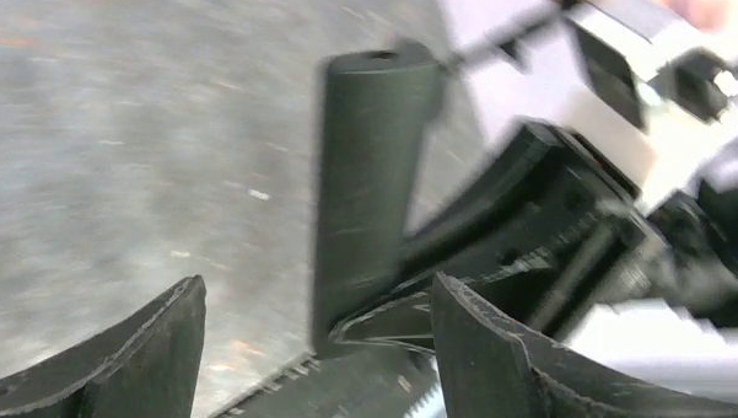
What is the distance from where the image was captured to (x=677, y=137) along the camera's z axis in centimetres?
20.5

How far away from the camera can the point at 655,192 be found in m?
0.215

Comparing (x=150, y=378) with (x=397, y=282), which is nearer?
(x=150, y=378)

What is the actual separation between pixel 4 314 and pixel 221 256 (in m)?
0.163

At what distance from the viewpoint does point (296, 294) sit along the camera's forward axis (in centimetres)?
47.9

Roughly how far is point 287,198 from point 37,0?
0.250 meters

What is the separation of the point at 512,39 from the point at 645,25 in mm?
431

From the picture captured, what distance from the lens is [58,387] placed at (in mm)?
73

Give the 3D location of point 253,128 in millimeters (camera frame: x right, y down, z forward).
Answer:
(-107, -74, 480)

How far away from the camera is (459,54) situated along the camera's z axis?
83.1cm

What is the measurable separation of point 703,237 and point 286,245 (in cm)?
32.5

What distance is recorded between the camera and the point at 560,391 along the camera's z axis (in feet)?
0.248

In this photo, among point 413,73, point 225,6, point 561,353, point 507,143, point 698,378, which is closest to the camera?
point 561,353

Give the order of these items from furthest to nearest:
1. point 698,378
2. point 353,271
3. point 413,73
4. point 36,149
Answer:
point 698,378
point 36,149
point 353,271
point 413,73

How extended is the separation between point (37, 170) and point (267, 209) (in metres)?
0.192

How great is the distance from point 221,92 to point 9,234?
0.701 feet

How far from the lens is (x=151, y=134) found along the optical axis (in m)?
0.400

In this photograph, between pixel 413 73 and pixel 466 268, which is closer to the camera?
pixel 413 73

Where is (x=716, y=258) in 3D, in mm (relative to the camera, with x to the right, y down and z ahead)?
(155, 23, 248)

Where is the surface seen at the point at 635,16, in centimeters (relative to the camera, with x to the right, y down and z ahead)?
(9.5, -6.9, 19.9)

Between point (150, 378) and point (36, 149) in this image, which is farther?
point (36, 149)

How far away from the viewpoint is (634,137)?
0.215m

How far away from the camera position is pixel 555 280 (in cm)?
22.3
